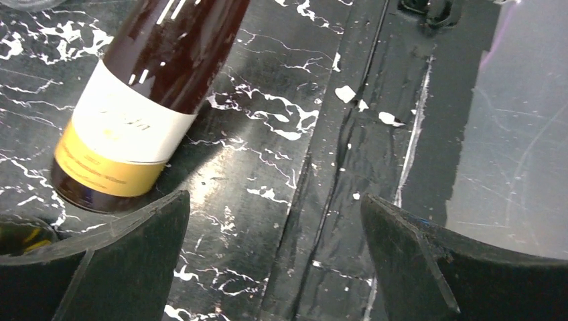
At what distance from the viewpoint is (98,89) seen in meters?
0.194

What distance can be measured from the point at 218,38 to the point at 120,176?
12.3 centimetres

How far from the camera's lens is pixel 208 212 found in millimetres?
280

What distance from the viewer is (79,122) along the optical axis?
202 millimetres

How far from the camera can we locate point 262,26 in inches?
12.36

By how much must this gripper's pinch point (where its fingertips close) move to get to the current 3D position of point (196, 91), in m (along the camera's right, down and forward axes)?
(-0.057, -0.069, 0.059)

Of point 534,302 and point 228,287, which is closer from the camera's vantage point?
point 534,302

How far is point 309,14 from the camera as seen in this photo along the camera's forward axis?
0.320m

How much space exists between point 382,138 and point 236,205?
0.549 ft

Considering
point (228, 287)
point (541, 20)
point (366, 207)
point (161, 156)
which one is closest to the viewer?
point (366, 207)

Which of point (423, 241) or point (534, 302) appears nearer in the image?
point (534, 302)

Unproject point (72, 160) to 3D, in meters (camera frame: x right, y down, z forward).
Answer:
(-0.149, -0.002, 0.207)

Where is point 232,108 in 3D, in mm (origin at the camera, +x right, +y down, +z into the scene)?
(-48, -57, 297)

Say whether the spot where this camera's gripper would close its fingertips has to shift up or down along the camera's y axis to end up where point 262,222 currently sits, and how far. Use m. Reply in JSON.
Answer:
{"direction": "down", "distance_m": 0.040}

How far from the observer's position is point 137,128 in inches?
7.93

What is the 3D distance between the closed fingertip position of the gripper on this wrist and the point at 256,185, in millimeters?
139

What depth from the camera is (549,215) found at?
30.1cm

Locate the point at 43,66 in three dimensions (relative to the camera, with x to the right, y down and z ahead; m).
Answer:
(-0.239, -0.098, 0.290)

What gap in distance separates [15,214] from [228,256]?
202 millimetres

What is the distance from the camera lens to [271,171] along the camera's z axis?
29.0 centimetres

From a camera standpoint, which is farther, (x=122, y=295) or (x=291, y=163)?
(x=291, y=163)

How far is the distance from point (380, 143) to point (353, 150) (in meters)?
0.030

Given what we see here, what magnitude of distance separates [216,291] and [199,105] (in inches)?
6.73

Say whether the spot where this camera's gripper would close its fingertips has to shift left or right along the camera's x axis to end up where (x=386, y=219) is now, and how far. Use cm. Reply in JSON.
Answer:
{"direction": "right", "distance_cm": 4.5}

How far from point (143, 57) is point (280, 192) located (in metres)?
0.167

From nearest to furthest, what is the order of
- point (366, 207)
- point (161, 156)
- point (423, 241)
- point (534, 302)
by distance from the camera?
point (534, 302) < point (423, 241) < point (366, 207) < point (161, 156)

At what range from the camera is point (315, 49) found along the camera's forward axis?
31.4cm
